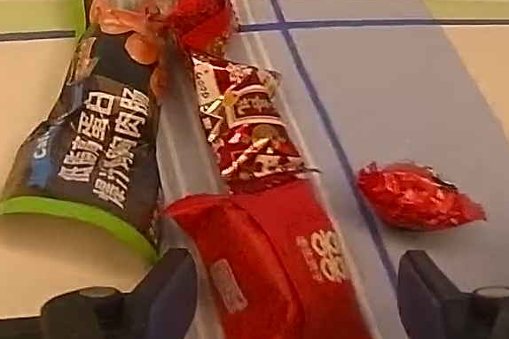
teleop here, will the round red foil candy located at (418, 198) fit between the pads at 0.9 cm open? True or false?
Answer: false
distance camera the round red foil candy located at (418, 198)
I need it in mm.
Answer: Maybe 196 mm.
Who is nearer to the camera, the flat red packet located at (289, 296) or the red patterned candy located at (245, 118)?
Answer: The flat red packet is closer.
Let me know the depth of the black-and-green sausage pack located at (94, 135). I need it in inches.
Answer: I'd estimate 6.9 in.
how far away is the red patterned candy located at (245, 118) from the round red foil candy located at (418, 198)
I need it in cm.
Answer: About 5.7 cm, straight-line.
